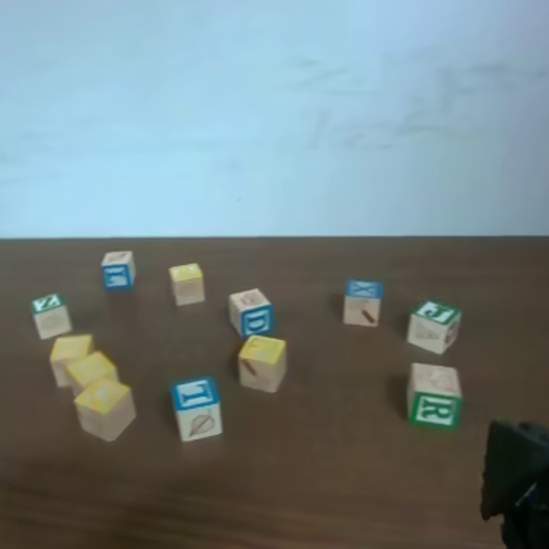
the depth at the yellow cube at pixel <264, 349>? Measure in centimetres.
Approximately 39.3 cm
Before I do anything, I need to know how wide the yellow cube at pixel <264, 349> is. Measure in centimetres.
Approximately 3.6 cm
